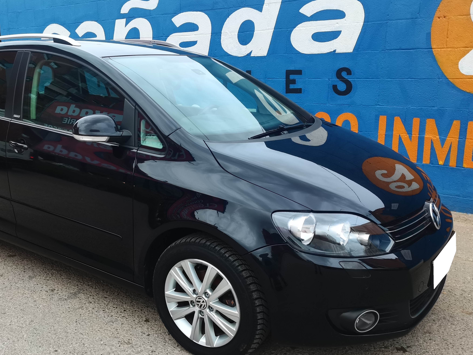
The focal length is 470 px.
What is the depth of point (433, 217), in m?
2.323
